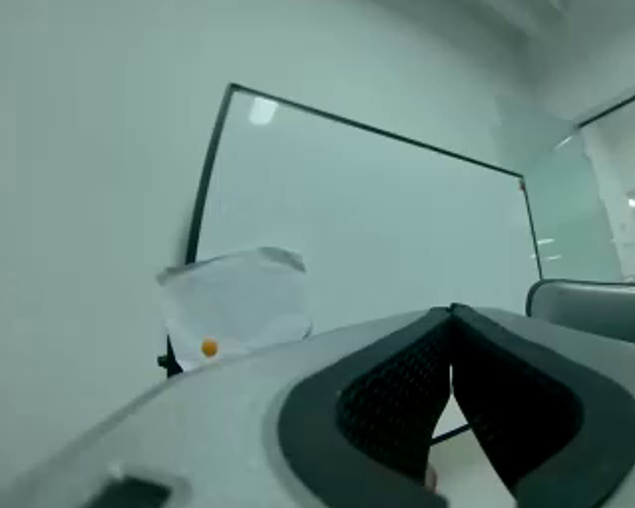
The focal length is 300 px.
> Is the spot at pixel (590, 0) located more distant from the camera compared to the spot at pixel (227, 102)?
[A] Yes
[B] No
A
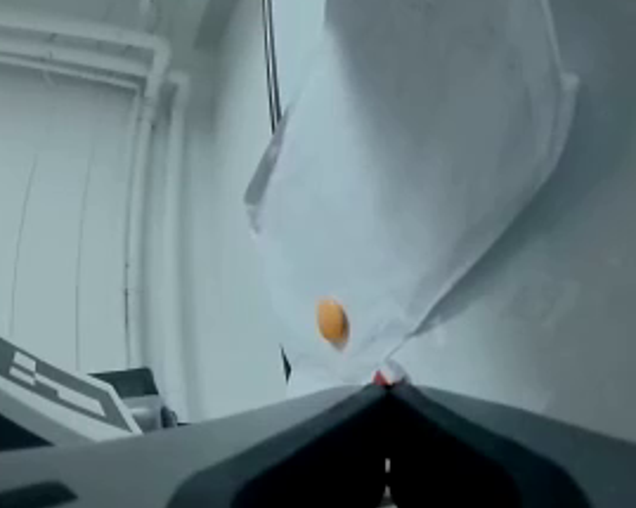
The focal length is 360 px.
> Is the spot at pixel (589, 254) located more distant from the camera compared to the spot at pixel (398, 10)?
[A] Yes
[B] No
B
